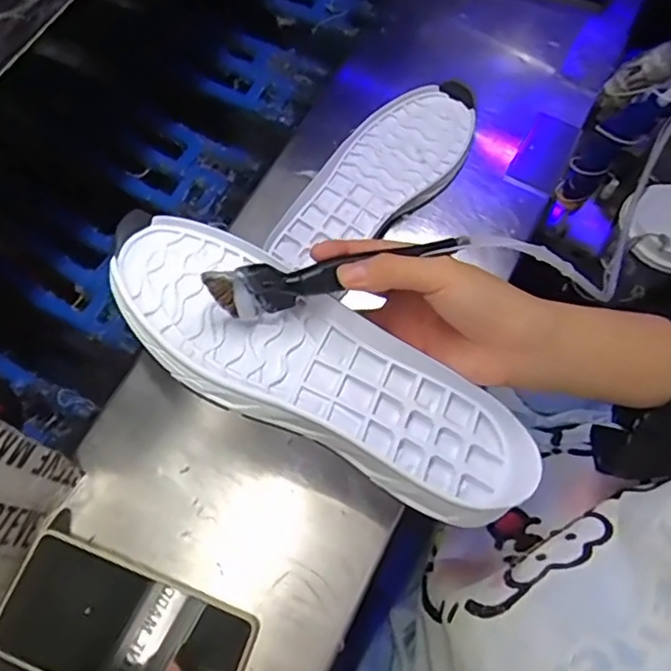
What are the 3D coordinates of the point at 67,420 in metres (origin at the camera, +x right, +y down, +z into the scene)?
(-0.230, 0.071, 0.538)

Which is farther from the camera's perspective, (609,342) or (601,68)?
(601,68)

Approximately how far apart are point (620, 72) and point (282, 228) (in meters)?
0.35

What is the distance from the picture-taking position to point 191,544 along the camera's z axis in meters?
0.47

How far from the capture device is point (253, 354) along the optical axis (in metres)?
0.36

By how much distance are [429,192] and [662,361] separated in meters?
0.26

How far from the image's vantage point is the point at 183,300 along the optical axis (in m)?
0.36

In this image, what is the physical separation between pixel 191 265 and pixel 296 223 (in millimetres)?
188

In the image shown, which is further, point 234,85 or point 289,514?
point 234,85

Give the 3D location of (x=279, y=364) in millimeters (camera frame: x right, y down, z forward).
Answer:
(-32, 16, 360)

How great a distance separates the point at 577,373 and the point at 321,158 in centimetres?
33.2

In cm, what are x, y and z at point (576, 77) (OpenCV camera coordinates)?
(24.1, -25.7, 60.5)

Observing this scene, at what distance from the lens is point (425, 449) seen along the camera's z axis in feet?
1.17

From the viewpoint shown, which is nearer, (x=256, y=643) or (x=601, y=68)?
(x=256, y=643)

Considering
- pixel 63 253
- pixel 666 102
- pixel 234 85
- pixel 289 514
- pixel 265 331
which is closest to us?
pixel 265 331

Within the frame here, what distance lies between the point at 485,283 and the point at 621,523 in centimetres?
16.5

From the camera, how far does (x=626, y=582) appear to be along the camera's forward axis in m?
0.34

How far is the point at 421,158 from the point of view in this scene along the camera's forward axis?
1.870 ft

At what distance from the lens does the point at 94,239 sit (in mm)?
595

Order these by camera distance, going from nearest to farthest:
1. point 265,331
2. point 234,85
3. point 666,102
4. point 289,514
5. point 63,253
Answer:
point 265,331 < point 666,102 < point 289,514 < point 63,253 < point 234,85

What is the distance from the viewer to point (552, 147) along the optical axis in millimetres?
580

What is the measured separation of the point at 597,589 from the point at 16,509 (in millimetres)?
361

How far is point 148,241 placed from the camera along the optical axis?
36.8 centimetres
